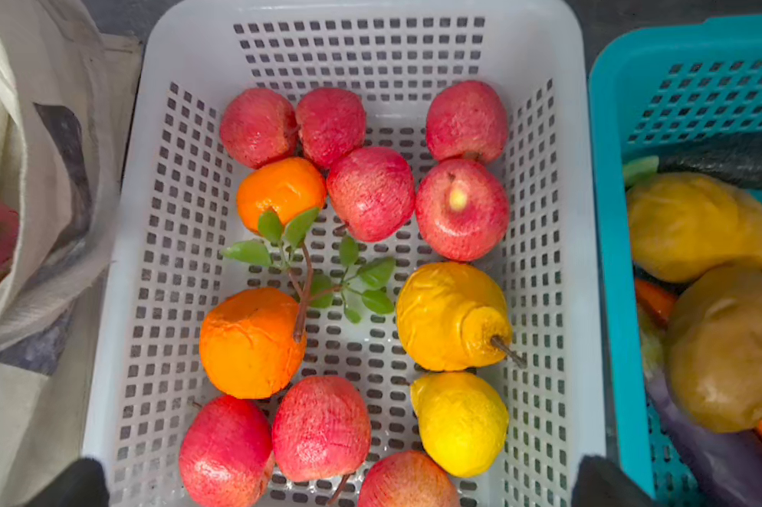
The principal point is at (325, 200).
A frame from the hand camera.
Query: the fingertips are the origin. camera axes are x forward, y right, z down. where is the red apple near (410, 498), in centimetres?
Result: (19.0, 4.1, 10.7)
